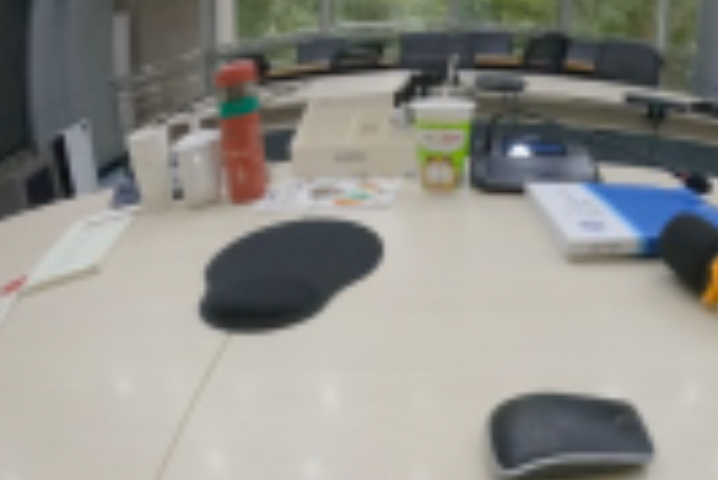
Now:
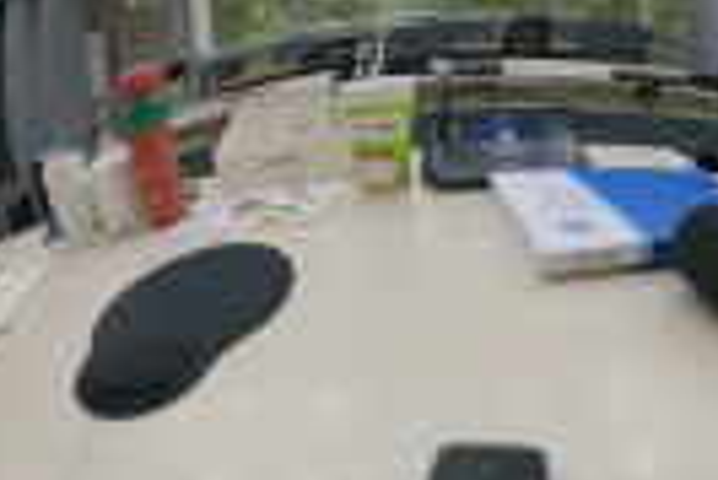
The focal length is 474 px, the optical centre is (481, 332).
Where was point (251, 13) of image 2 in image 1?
[270, 6]
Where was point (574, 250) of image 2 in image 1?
[591, 240]
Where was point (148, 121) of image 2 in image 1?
[243, 110]
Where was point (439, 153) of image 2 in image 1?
[485, 163]
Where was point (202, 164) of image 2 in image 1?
hidden
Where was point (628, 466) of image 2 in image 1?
[625, 367]
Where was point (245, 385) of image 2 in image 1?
[363, 312]
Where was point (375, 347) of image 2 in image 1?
[455, 293]
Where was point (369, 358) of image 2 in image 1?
[453, 299]
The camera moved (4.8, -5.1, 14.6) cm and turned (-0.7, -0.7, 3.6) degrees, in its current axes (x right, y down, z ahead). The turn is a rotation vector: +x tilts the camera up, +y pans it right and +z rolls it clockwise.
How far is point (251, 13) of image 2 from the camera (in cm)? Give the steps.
Match in image 1: (270, 6)
Lens distortion: too large to triangulate
Depth: about 372.9 cm
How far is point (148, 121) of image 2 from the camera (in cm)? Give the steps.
Match in image 1: (243, 110)
Lens distortion: too large to triangulate
Depth: about 42.8 cm
